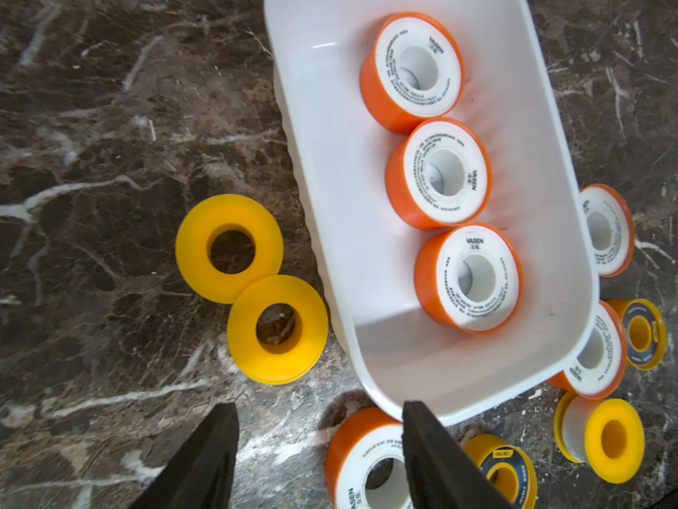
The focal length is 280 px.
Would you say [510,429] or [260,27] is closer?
[260,27]

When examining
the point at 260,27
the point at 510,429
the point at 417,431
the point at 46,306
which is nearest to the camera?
the point at 417,431

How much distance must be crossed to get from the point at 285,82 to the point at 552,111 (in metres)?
0.161

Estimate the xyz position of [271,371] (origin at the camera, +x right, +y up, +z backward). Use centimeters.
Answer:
(-3.8, -6.1, -15.8)

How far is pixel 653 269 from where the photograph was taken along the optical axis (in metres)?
0.305

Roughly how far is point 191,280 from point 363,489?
15.3 centimetres

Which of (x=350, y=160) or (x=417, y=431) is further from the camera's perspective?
(x=350, y=160)

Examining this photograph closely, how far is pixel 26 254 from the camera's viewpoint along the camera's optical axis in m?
0.145

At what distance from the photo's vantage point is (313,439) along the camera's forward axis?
188 mm

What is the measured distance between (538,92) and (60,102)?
0.287 meters

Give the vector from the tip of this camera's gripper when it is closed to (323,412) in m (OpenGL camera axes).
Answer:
(-0.004, -0.048, -0.096)

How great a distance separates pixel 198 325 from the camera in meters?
0.170

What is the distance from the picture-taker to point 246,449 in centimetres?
17.4

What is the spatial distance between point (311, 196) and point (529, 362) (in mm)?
154

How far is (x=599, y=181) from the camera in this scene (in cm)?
29.1

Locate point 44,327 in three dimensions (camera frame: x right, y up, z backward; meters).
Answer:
(-0.163, -0.037, -0.145)

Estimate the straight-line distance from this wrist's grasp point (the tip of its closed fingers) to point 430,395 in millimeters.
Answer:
88

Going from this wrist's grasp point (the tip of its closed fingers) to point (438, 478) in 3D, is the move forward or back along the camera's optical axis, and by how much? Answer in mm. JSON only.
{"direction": "back", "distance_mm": 26}

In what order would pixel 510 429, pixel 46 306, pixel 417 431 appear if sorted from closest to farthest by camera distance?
1. pixel 417 431
2. pixel 46 306
3. pixel 510 429

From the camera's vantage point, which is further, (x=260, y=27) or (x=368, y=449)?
(x=260, y=27)

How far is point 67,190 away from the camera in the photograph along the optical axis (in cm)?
15.3

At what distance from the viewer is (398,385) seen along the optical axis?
167 millimetres

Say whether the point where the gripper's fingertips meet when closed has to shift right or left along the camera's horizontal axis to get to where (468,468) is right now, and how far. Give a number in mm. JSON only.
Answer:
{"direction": "right", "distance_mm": 36}

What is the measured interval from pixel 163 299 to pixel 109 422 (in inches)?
2.71

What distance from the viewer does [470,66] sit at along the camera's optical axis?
215mm

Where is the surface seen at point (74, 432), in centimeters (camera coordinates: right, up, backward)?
(-14.6, -9.2, -14.6)

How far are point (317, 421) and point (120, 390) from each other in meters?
0.120
